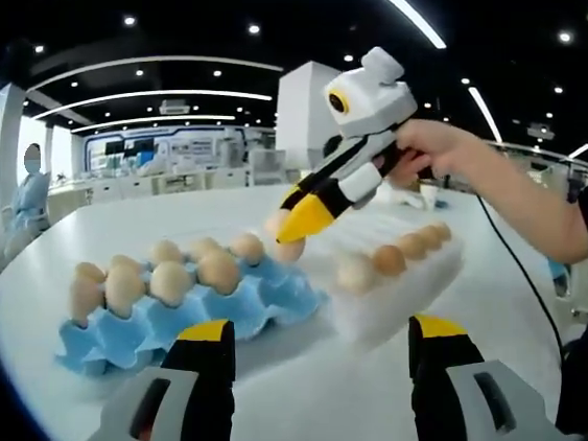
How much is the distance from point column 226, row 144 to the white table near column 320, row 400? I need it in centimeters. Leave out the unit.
366.3
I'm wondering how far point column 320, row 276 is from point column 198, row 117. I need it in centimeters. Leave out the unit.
661.1
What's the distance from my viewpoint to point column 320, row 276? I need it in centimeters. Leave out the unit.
20.9
